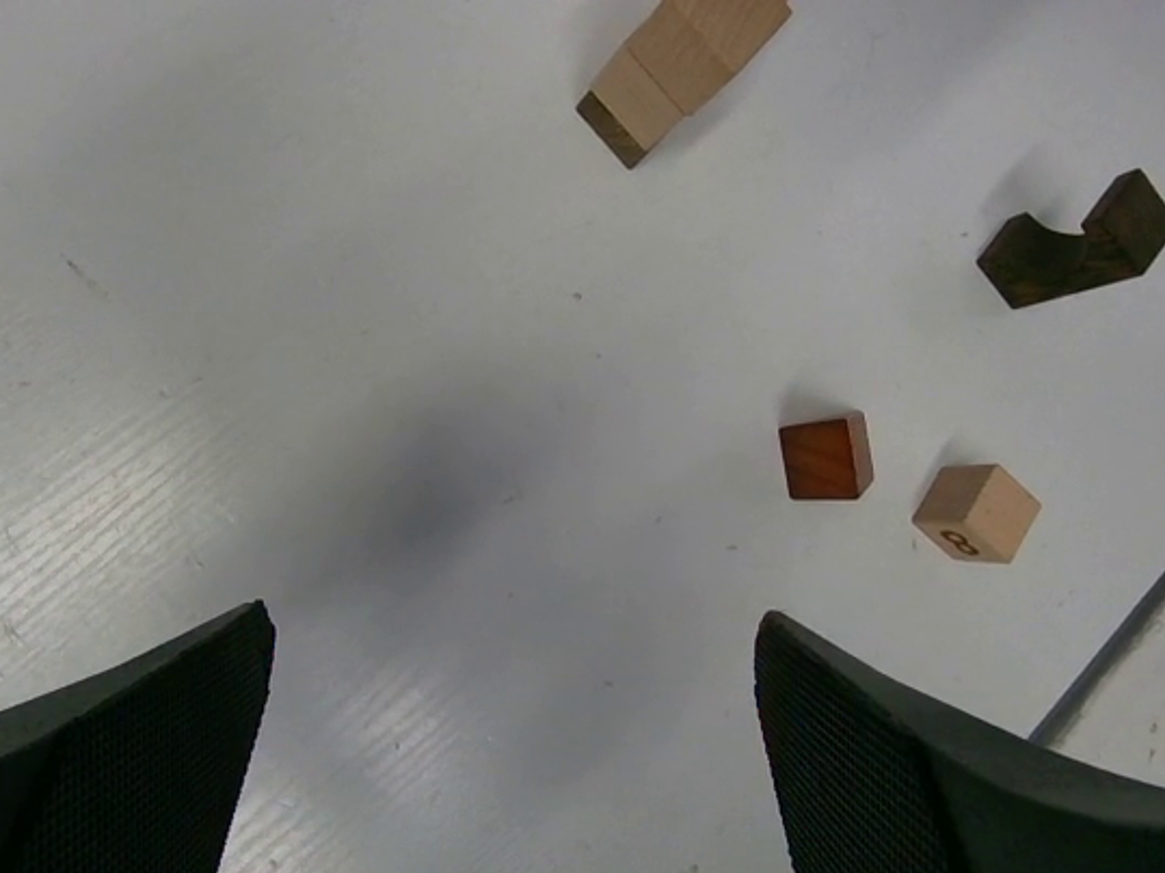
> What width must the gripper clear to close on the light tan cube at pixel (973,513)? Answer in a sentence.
A grasp on the light tan cube at pixel (973,513) requires a jaw opening of about 1.6 in.
